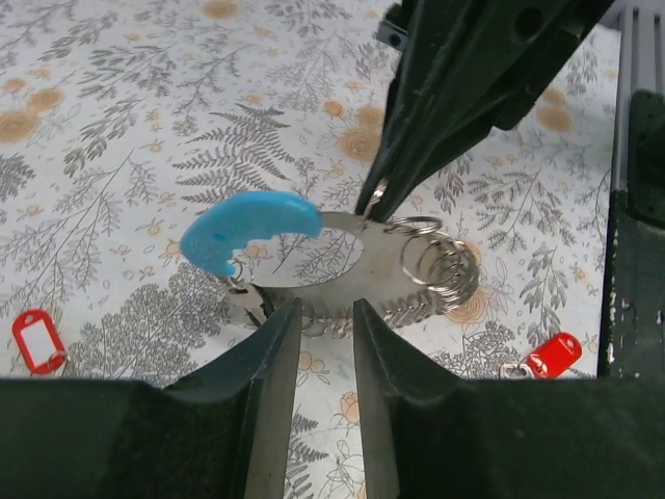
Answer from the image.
Suppose the red tag at column 33, row 327 stays put and the red-tagged key at column 555, row 356 gets nudged toward it. Seen from the camera, does the red-tagged key at column 555, row 356 slide right or left?
Answer: left
After a horizontal mirror of the image, is the red-tagged key at column 555, row 356 found to the right or left of the red tag at column 33, row 327?
Answer: left
